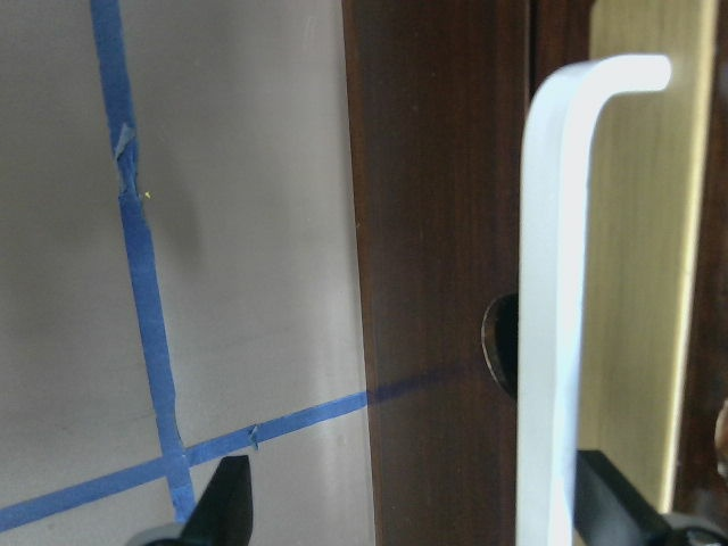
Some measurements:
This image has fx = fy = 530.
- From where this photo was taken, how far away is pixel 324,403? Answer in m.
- 0.277 metres
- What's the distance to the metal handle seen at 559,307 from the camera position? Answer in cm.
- 11.6 centimetres
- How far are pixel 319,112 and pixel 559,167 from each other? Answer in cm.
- 16.0 centimetres
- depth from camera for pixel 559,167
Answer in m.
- 0.110 metres
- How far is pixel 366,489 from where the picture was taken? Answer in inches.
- 11.9 inches
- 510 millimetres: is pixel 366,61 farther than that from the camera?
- No
